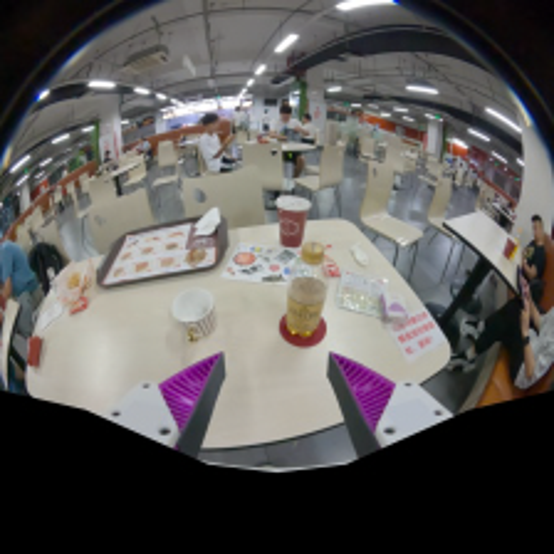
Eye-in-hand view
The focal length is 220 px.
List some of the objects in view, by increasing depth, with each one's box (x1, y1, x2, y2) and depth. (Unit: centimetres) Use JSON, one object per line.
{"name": "clear bottle with yellow liquid", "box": [287, 242, 329, 339], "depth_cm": 30.2}
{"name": "red and white sign", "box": [391, 309, 445, 361], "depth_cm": 36.8}
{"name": "red round coaster", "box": [279, 314, 326, 349], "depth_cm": 38.1}
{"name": "white paper cup", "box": [171, 289, 215, 339], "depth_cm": 40.3}
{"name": "dark red paper cup", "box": [277, 195, 312, 247], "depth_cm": 50.9}
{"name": "sticker sheet", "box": [223, 242, 299, 284], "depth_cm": 54.0}
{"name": "sticker sheet", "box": [104, 225, 218, 284], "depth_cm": 56.3}
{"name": "brown serving tray", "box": [96, 218, 228, 289], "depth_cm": 59.4}
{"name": "crumpled white napkin", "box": [195, 208, 220, 237], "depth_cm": 64.1}
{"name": "beige chair", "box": [87, 188, 156, 255], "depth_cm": 71.5}
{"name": "beige chair", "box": [183, 168, 265, 228], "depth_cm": 86.3}
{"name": "beige chair", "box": [361, 163, 423, 265], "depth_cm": 141.6}
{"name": "beige chair", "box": [242, 143, 284, 190], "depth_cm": 161.3}
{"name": "beige chair", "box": [294, 146, 344, 215], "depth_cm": 172.0}
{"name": "beige chair", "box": [153, 141, 181, 190], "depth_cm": 292.9}

